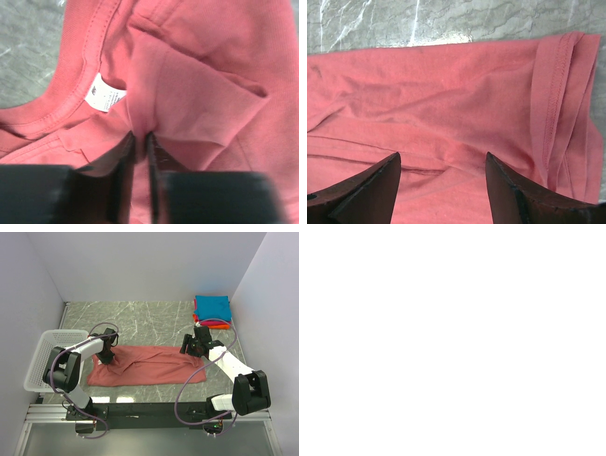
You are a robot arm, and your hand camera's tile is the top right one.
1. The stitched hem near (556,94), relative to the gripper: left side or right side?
right
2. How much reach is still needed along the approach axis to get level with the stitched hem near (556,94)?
approx. 5.7 cm
